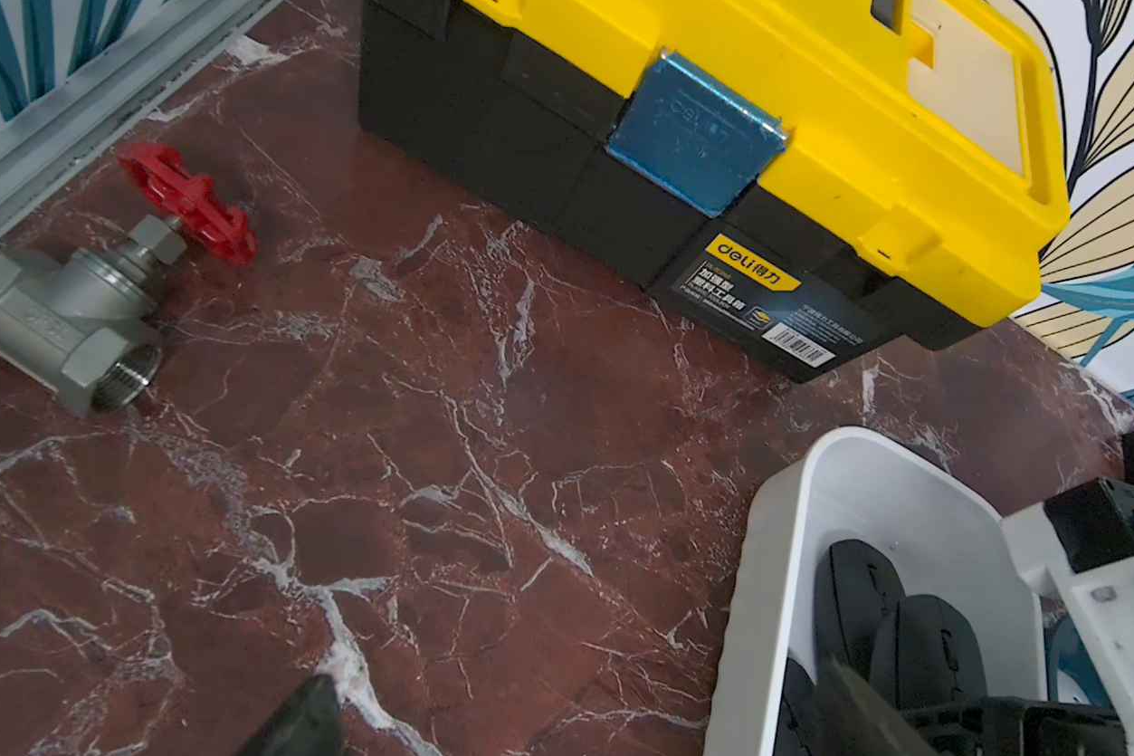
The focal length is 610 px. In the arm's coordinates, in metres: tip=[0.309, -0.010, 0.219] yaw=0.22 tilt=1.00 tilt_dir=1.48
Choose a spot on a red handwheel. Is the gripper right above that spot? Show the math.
Red handwheel: at (190, 202)
Spot straight below the gripper: (376, 685)
Error right in the image ~ -0.107 m
Error up in the image ~ 0.172 m
Image right, in the arm's axes = (cos(yaw), sin(yaw)) = (cos(0.22), sin(0.22)) = (0.976, 0.218)
Image up, in the arm's axes = (-sin(yaw), cos(yaw)) = (-0.218, 0.976)
Move = error right * image right + error up * image up = -0.107 * (0.976, 0.218) + 0.172 * (-0.218, 0.976) = (-0.142, 0.145) m
Target = tip + move = (0.309, -0.010) + (-0.142, 0.145) = (0.167, 0.135) m
Length of the move = sqrt((-0.142)**2 + 0.145**2) = 0.203 m
Lined up (within 0.02 m)? 0.203 >= 0.02, so no
